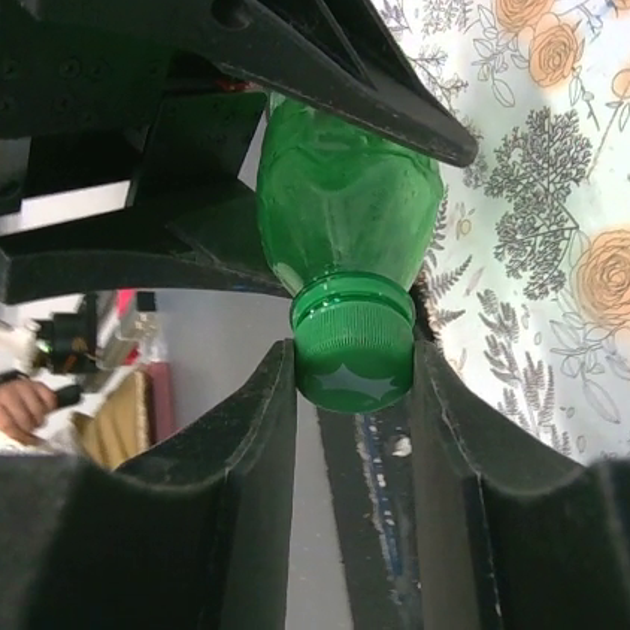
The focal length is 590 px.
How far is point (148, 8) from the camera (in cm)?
13.0
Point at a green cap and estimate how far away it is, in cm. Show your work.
Pixel: (353, 320)
Endpoints: (353, 273), (353, 412)
Size in pixels = 412 − 273 = 139 px
True size ≈ 3.4 cm
Depth = focal length × true size / size in pixels = 590 × 3.4 / 139 = 14.4 cm
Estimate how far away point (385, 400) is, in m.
0.142
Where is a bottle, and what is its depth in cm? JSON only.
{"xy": [350, 200], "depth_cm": 16.0}
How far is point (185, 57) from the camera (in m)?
0.188
